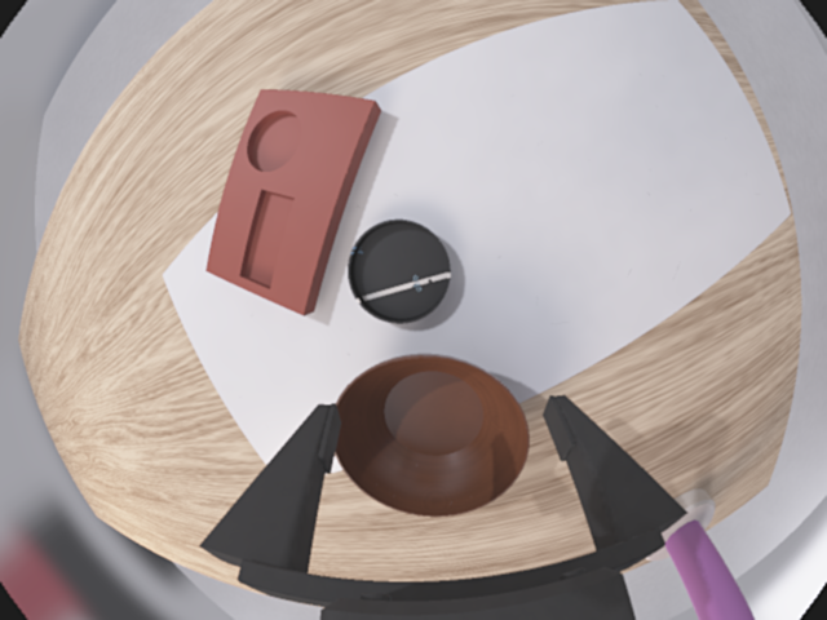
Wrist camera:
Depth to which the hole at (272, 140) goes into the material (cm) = 0.7
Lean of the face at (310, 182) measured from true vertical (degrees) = 90
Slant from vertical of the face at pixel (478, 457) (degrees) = 39
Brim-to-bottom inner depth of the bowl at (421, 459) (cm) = 3.7
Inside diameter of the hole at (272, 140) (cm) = 4.3
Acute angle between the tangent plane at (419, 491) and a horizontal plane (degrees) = 61
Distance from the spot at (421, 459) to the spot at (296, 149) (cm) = 21.8
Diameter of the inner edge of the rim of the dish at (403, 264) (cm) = 5.5
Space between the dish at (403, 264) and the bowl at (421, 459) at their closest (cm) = 2.0
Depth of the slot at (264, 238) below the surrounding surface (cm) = 0.6
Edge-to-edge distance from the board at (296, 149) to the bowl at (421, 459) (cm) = 5.1
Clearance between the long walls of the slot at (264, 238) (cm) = 2.7
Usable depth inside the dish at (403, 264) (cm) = 0.8
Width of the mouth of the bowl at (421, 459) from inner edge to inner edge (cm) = 10.7
